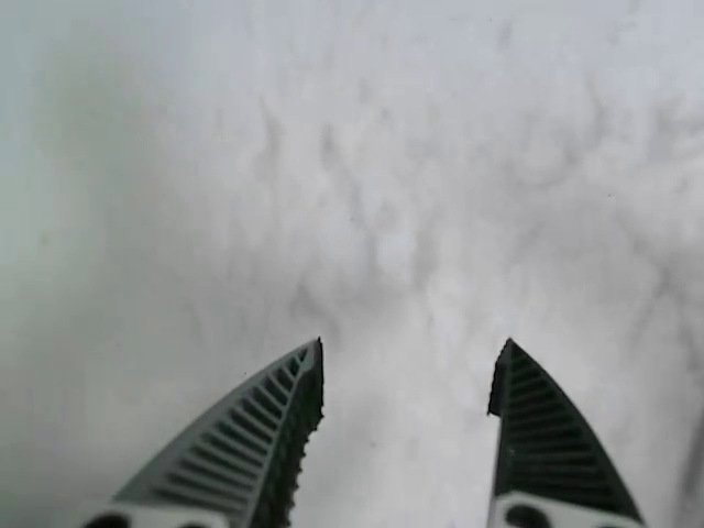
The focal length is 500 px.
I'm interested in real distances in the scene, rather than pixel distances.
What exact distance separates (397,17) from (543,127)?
0.187 ft

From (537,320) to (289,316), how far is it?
0.075 meters

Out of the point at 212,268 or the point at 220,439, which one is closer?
the point at 220,439

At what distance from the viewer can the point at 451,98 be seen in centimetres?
15.6

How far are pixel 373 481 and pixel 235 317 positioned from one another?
0.214 feet

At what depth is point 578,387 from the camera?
0.149 m

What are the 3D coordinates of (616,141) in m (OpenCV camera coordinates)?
(0.083, -0.035, 0.151)

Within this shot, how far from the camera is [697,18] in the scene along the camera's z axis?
150 millimetres

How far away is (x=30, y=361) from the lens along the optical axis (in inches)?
6.39

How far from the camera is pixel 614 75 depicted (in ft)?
0.498

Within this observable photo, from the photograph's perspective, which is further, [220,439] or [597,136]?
[597,136]

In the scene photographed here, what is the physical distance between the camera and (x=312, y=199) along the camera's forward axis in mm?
158

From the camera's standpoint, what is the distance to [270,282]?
6.19 inches

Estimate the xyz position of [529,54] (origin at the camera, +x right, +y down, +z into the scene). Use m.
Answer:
(0.058, -0.062, 0.154)

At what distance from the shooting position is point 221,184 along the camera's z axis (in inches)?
6.31

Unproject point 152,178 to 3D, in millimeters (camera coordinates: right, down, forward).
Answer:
(-61, -26, 162)

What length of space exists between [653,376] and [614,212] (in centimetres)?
5.0

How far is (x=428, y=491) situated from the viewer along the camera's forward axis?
0.151 m

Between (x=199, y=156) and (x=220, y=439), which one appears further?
(x=199, y=156)

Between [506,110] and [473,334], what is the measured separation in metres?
0.069

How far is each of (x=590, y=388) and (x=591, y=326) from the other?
0.061 feet
